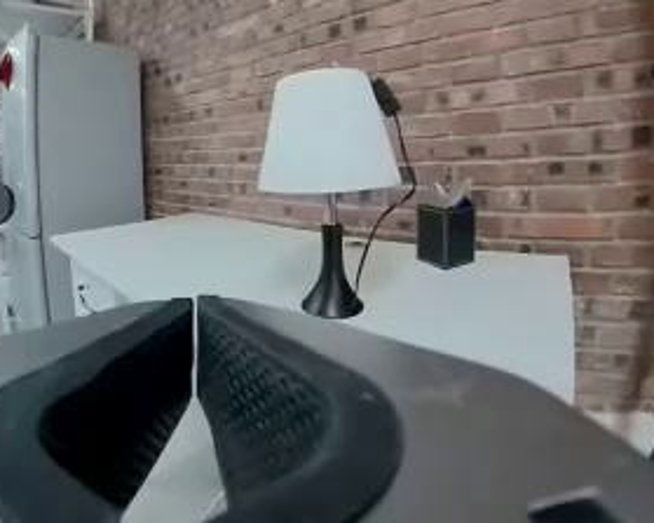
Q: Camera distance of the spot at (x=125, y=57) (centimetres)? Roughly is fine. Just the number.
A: 118
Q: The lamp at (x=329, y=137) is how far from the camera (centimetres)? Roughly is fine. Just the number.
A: 46
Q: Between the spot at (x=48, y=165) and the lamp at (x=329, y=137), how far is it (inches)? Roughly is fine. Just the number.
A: 47
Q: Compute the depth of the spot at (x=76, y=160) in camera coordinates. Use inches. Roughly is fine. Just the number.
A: 44
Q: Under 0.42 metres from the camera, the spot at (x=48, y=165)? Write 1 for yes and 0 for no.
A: 0
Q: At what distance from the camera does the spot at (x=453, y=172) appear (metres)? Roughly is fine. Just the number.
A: 0.88
